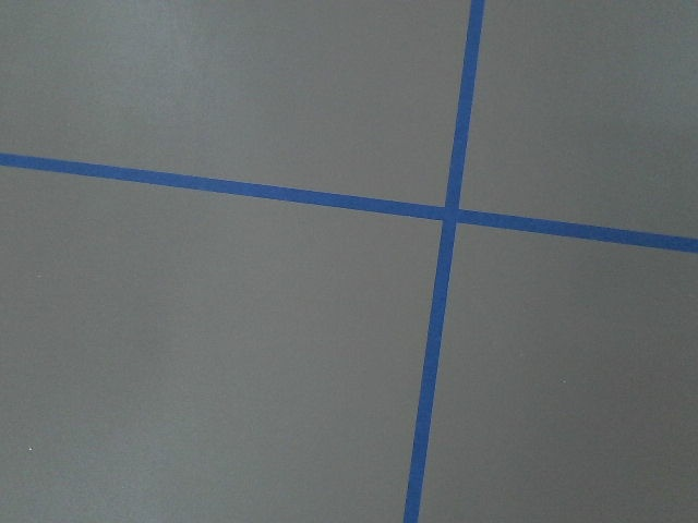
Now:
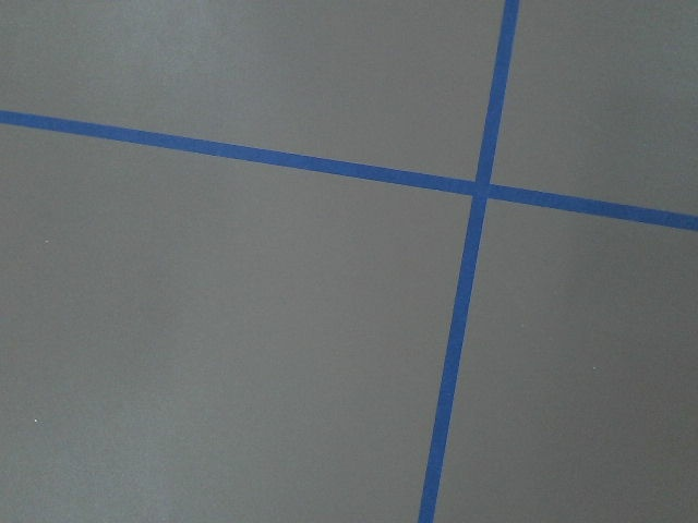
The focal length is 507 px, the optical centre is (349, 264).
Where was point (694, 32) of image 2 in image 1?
[644, 62]
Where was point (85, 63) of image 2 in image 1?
[74, 106]
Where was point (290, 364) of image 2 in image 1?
[275, 387]
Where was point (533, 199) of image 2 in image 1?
[500, 223]
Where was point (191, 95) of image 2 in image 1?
[175, 133]
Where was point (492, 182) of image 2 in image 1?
[460, 207]
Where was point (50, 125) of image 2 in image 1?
[41, 166]
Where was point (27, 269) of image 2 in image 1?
[21, 303]
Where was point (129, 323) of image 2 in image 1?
[119, 352]
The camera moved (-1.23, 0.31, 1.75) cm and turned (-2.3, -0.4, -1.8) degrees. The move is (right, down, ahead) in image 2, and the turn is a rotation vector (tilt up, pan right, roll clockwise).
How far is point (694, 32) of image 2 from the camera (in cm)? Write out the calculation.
In image 1: (644, 62)
Lens distortion: small
With the camera's turn undone = (644, 62) rotated by (2.3, 0.4, 1.8) degrees = (660, 47)
Parallax in x = 660 - 694 = -34 px
Pixels from centre = 660 - 349 = 311 px
Depth = (focal length × move right - pixels from centre × move ahead) / parallax = (507 × (-1.23) - 311 × 1.75) / (-34) = (-623.61 - 544.25) / (-34) = -1167.86 / (-34) = 34.3 cm
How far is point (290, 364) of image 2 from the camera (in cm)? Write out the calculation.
In image 1: (275, 387)
Lens distortion: small
With the camera's turn undone = (275, 387) rotated by (2.3, 0.4, 1.8) degrees = (276, 363)
Parallax in x = 276 - 290 = -14 px
Pixels from centre = 276 - 349 = -73 px
Depth = (focal length × move right - pixels from centre × move ahead) / parallax = (507 × (-1.23) - (-73) × 1.75) / (-14) = (-623.61 - (-127.75)) / (-14) = -495.86 / (-14) = 35.4 cm
